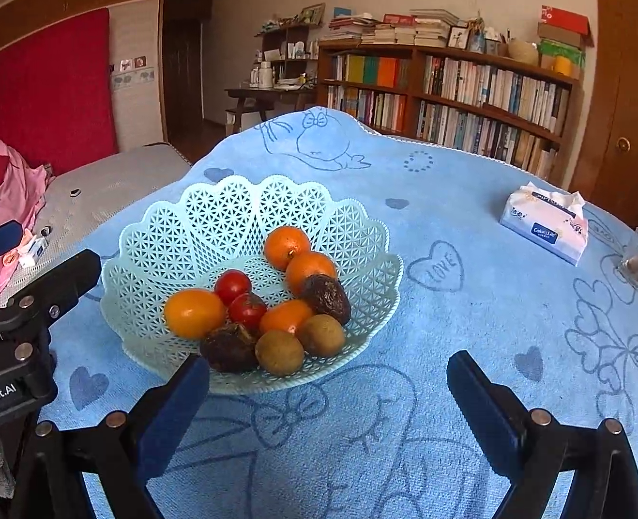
Is it the surface at (203, 217) or the surface at (269, 133) that's closer to the camera? Answer in a sentence.
Answer: Of the surface at (203, 217) and the surface at (269, 133), the lower depth value goes to the surface at (203, 217).
For the log: distance between the surface at (373, 143) and the surface at (380, 217) (mm)? Roughly is fine. Answer in a sentence.
Answer: The distance separating the surface at (373, 143) and the surface at (380, 217) is roughly 255 mm.
Guess how far the surface at (225, 67) is from the lens. (Unit: mm) Roughly is fine. Answer in a sentence.
Answer: The estimated depth of the surface at (225, 67) from the camera is 3620 mm.
distance camera the surface at (380, 217)
(Unit: mm) Roughly is fine. Answer in a sentence.
Answer: The camera depth at the surface at (380, 217) is 344 mm.
The surface at (382, 61) and the surface at (373, 143): which one is nearer to the camera? Answer in a sentence.
Answer: Comparing the surface at (382, 61) and the surface at (373, 143), the smaller distance from the camera belongs to the surface at (373, 143).
For the log: distance between the surface at (382, 61) and the surface at (327, 506) (mm)? Roughly is fine. Answer in a sentence.
Answer: The Euclidean distance from the surface at (382, 61) to the surface at (327, 506) measures 1936 mm.
